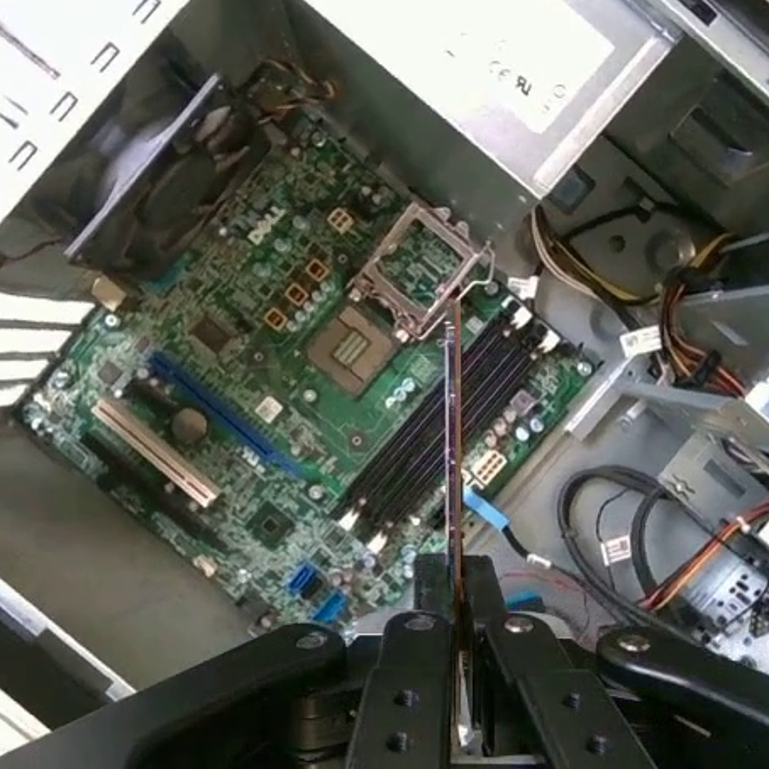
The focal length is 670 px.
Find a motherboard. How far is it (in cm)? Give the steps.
Position in the image: (254, 403)
Endpoints: (170, 543), (455, 226)
Span in the image = sqrt((455 - 170)^2 + (543 - 226)^2) = 426 px
Real span: about 24.6 cm
Depth = focal length * real span / span in the image = 670 * 24.6 / 426 = 38.7 cm
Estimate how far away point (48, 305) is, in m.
0.337
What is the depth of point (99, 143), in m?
0.246
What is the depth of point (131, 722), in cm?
8.5
